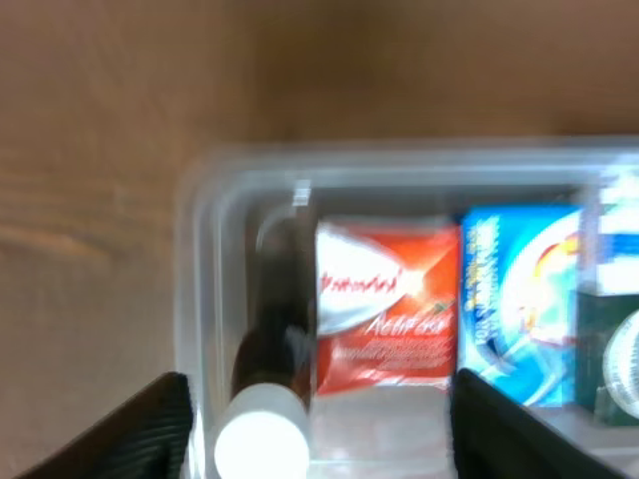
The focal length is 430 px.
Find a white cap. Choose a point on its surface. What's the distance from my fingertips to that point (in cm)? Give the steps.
Where the fingertips would meet: pixel (305, 392), depth ≈ 9.5 cm
White cap: pixel (262, 438), depth ≈ 13.0 cm
Ahead = object depth - fingertip depth = 13.0 - 9.5 = 3.5 cm
Right of the fingertips ≈ -1.3 cm
Down from the fingertips ≈ 2.6 cm
Total distance = sqrt(ahead^2 + right^2 + down^2) = sqrt(3.5^2 + (-1.3)^2 + 2.6^2) = 4.5 cm
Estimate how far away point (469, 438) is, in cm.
8.4
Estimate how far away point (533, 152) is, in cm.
24.8
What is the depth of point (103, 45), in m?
0.234
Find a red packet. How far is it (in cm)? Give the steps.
Position in the image: (388, 270)
Opposite edges: (387, 222), (387, 385)
Apparent size = 385 - 222 = 163 px
Actual size ≈ 7.9 cm
Distance from the camera = focal length * actual size / apparent size = 430 * 7.9 / 163 = 20.8 cm
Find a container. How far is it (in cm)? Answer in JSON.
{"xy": [393, 180], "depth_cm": 24.5}
